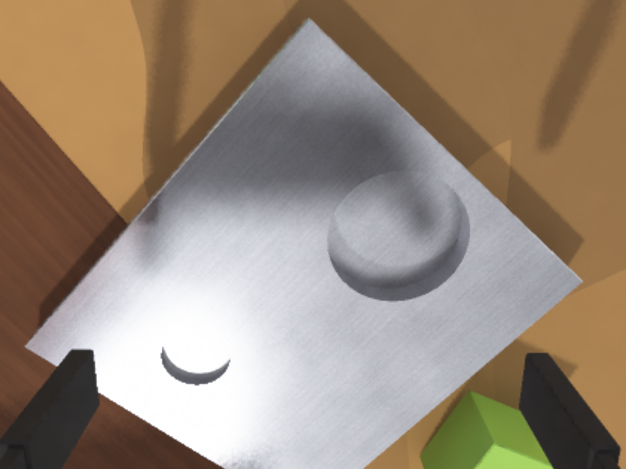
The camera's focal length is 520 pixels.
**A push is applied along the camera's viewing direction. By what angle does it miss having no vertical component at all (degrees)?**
65°

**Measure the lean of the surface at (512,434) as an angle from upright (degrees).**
0°

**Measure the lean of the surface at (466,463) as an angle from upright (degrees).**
1°

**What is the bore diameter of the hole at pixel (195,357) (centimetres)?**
2 cm

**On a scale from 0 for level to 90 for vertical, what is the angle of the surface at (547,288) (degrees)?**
0°

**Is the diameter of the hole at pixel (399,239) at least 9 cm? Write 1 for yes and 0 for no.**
0

